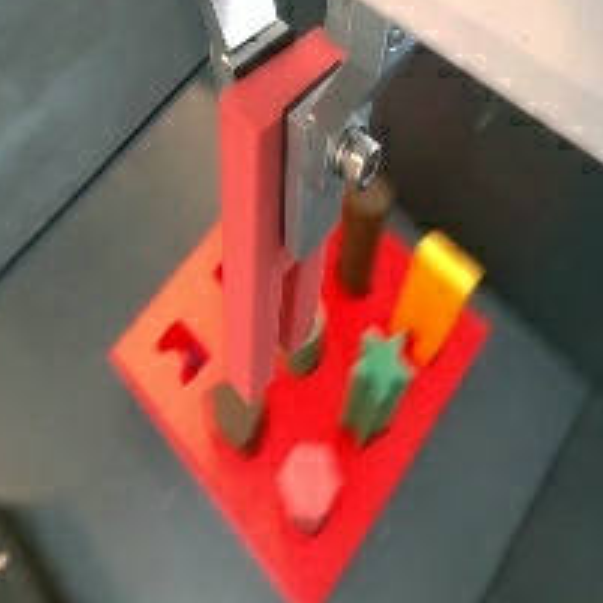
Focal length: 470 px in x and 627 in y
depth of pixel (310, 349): 35.9 centimetres.
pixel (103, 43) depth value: 50.1 centimetres.
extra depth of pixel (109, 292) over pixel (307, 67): 34.5 centimetres.
